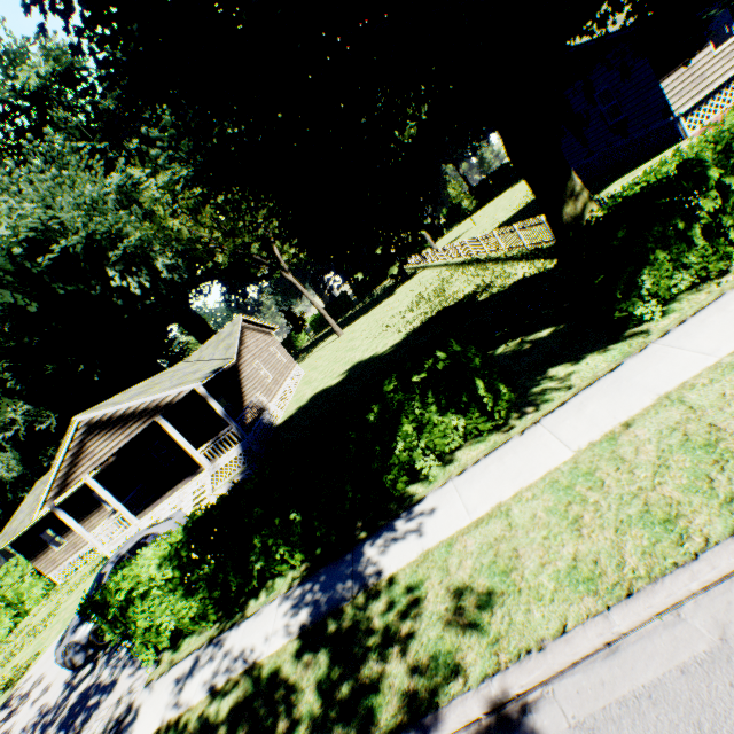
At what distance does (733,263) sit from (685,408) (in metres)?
3.52

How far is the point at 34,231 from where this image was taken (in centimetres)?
2734

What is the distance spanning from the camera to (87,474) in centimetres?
1805

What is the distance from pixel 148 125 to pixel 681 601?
1015cm

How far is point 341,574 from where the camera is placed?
20.9 ft

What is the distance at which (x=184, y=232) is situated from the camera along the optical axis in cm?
2992

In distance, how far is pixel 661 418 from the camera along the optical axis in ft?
15.5

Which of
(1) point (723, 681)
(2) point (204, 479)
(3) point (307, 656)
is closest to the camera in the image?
(1) point (723, 681)

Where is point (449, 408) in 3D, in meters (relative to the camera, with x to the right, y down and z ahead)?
(1.49, 0.76, 6.68)

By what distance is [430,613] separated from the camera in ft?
15.1

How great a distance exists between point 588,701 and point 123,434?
1965cm

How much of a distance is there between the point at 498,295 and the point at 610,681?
12.5 metres

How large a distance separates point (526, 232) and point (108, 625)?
18.6 m

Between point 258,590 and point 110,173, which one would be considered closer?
point 258,590

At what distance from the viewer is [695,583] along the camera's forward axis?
3176 mm

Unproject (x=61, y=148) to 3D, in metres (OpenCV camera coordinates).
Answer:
(-27.95, -19.98, 33.56)

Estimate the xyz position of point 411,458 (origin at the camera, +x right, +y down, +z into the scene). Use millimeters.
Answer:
(831, 1716, 6906)

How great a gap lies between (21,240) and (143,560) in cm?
3240

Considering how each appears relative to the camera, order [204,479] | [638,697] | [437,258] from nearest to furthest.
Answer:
[638,697] → [204,479] → [437,258]

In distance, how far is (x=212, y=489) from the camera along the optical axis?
18.4m

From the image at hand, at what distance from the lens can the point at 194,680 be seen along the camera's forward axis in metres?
6.62

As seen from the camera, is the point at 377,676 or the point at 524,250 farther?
the point at 524,250

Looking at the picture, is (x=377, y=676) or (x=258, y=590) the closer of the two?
(x=377, y=676)
